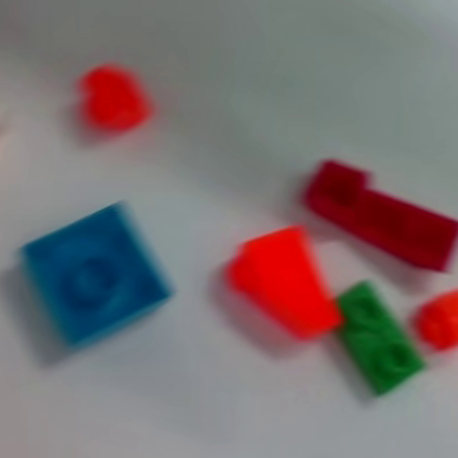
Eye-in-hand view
Input: Planning a pinch grasp: is the red wedge-shaped plastic block seen at (274, 269) narrower than the 1 centimetre finger gap? Format: JSON
Output: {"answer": false}
Input: The red wedge-shaped plastic block seen at (274, 269): how long in centimeters? Format: JSON
Output: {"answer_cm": 3.1}
Input: Depth to the small red plastic cube seen at (447, 322), please. Use centimeters. Format: JSON
Output: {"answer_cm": 25.3}
Input: From the camera, how far is the red wedge-shaped plastic block seen at (274, 269) in centimeters? Format: JSON
Output: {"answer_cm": 24.6}
